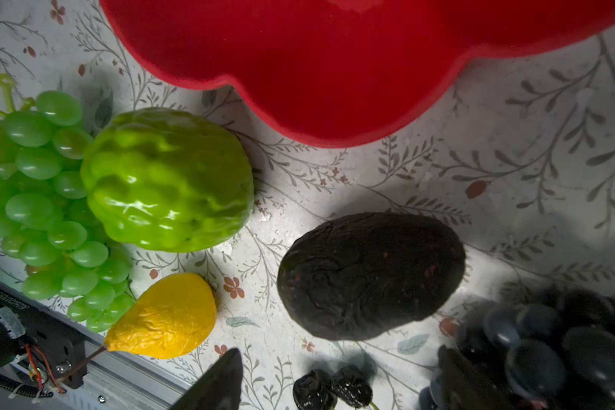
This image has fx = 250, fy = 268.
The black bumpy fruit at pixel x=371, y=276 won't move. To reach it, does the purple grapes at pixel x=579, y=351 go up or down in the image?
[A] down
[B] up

B

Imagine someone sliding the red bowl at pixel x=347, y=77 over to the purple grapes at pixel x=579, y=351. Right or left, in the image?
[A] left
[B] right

B

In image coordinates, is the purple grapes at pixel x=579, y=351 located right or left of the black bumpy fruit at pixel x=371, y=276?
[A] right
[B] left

A

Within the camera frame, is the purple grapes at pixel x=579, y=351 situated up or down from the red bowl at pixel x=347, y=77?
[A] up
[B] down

B

